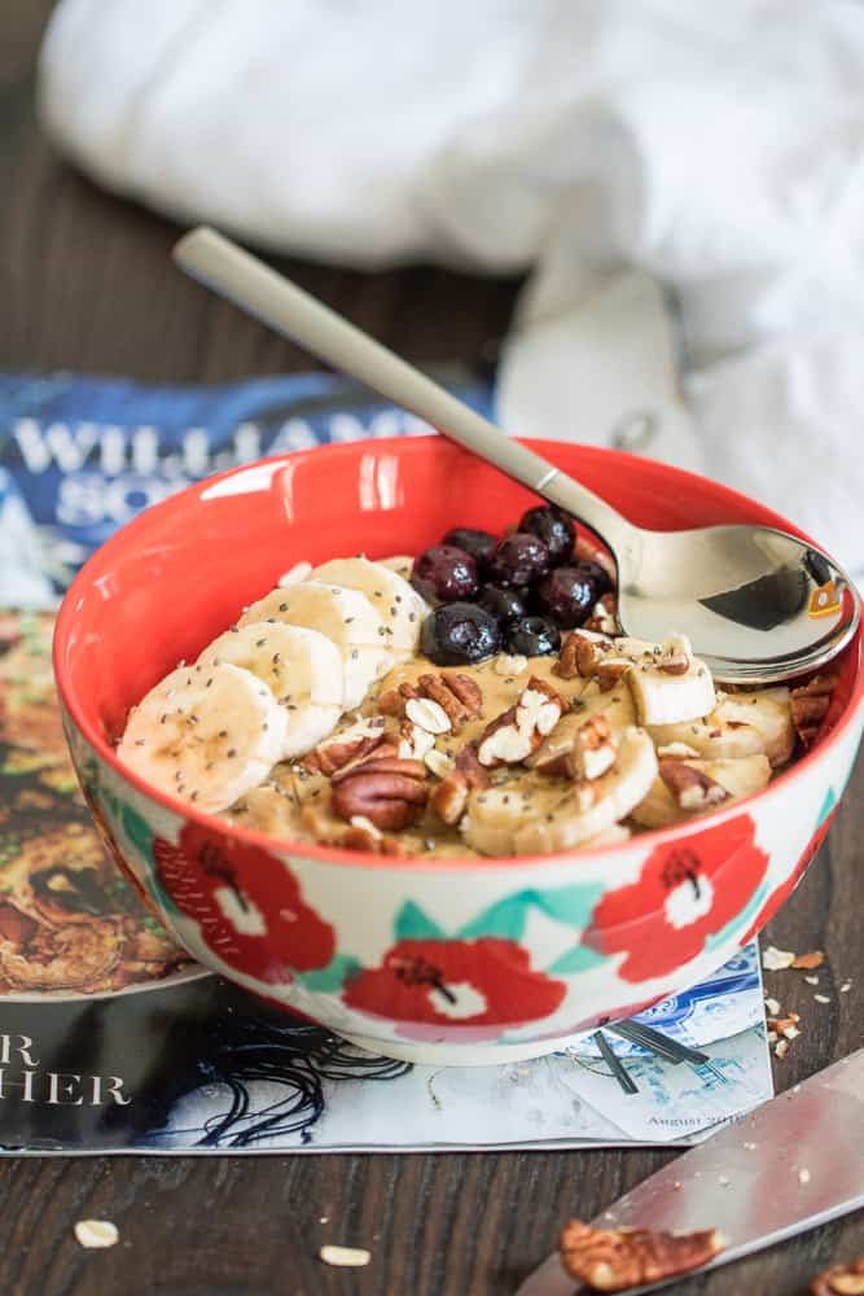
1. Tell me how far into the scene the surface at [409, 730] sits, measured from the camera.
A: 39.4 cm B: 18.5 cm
A
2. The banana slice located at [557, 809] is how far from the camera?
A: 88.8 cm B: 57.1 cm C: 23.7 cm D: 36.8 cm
D
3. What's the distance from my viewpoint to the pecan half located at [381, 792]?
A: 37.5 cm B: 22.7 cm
A
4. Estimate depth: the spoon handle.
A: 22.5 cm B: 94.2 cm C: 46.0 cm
C
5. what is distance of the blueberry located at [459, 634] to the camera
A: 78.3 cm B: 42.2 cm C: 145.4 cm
B
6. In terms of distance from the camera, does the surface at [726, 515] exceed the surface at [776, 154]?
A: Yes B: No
B
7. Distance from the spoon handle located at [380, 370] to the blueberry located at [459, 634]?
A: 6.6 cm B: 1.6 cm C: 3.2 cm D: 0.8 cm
A
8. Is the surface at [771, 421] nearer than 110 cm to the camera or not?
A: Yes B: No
A
